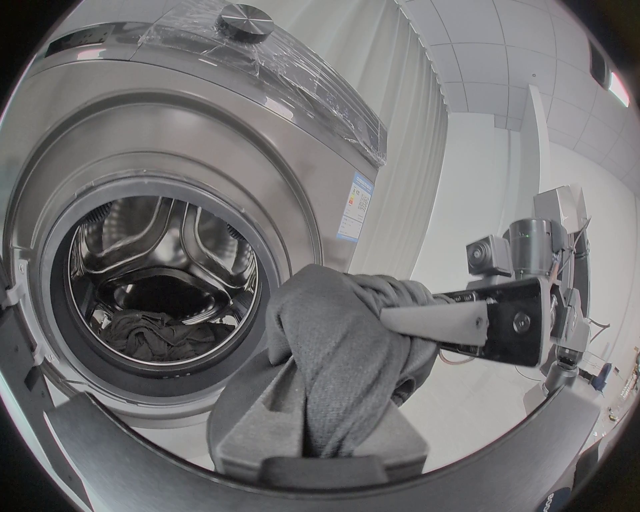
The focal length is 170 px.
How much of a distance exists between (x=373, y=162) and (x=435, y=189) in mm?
2320

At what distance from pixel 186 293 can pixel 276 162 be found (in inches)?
17.86

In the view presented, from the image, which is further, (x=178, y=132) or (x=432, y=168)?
(x=432, y=168)

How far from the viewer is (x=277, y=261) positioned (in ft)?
0.73

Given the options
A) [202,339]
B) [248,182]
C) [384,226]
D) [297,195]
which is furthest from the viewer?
[384,226]

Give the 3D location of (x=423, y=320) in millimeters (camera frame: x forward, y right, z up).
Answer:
(80, 55, -35)

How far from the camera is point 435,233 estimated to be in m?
2.06

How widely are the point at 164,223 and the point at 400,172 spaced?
1.41 m

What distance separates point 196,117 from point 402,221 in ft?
5.26

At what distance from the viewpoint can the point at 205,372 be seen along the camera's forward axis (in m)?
0.24

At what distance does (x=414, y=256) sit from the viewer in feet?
6.89

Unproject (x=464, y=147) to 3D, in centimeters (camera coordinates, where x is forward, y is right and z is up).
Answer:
(170.3, 202.5, 150.9)

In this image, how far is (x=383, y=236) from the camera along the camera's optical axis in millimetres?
1284

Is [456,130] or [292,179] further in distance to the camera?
[456,130]

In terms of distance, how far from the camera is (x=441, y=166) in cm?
193.4

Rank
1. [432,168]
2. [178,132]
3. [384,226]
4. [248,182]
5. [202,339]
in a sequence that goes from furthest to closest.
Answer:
[432,168] > [384,226] > [202,339] > [248,182] > [178,132]

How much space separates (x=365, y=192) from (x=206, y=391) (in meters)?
0.43

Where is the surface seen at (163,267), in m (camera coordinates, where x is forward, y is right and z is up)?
(0.336, -0.382, -0.029)

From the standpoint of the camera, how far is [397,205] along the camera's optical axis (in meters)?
1.29

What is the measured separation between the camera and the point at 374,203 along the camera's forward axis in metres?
1.06

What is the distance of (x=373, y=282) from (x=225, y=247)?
463 mm

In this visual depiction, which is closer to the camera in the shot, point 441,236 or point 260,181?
point 260,181

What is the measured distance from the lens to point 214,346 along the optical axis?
307 millimetres
